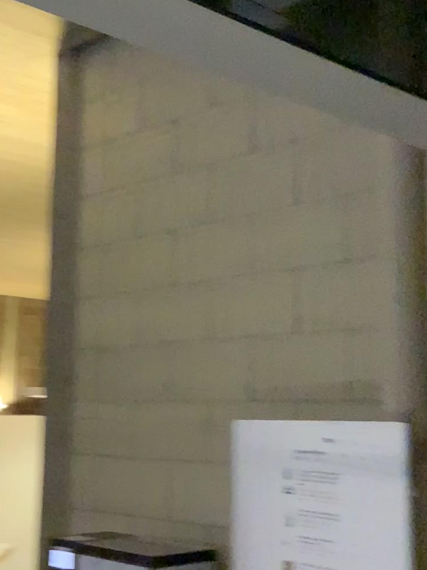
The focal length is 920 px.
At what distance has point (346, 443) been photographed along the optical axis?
4.28 meters

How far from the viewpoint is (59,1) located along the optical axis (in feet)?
7.45

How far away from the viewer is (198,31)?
8.20 feet

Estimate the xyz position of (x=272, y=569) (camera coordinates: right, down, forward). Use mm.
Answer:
(301, 1449, 4698)

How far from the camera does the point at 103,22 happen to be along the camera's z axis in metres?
2.44

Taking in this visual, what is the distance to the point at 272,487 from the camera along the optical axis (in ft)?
15.6

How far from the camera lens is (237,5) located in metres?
2.38

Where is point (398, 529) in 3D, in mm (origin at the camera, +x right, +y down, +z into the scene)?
(795, 1055, 3949)

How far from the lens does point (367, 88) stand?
284 centimetres

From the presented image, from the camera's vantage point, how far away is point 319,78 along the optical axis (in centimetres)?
277

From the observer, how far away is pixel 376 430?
4112mm
